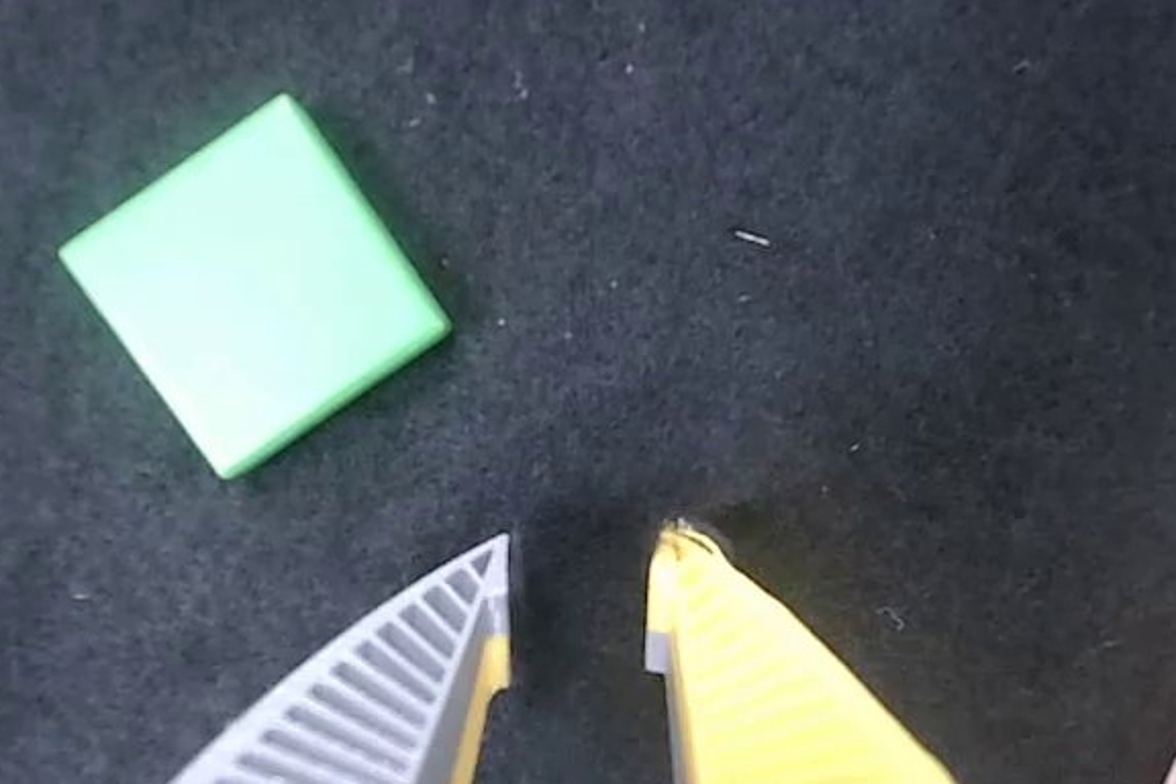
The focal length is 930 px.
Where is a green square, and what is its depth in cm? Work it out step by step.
Pixel: (254, 284)
Opposite edges: (172, 170), (339, 409)
Span in pixels = sqrt((339 - 172)^2 + (409 - 170)^2) = 292 px
True span: about 3.5 cm
Distance = focal length * true span / span in pixels = 930 * 3.5 / 292 = 11.1 cm
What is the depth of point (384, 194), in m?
0.125
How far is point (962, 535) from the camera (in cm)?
13.2
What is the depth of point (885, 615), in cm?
13.3
